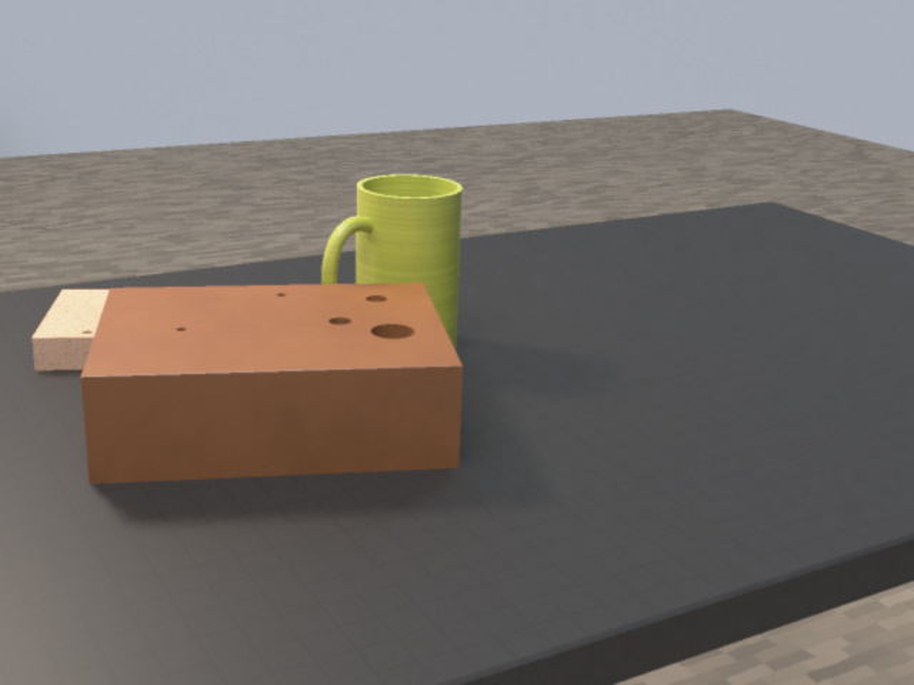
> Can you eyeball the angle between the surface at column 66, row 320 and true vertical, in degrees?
About 90°.
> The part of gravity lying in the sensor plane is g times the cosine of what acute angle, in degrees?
About 20°.
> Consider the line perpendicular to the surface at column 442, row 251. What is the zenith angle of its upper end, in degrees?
About 90°.
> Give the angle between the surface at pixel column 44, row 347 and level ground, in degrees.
About 90°.
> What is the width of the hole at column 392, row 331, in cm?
About 2.5 centimeters.
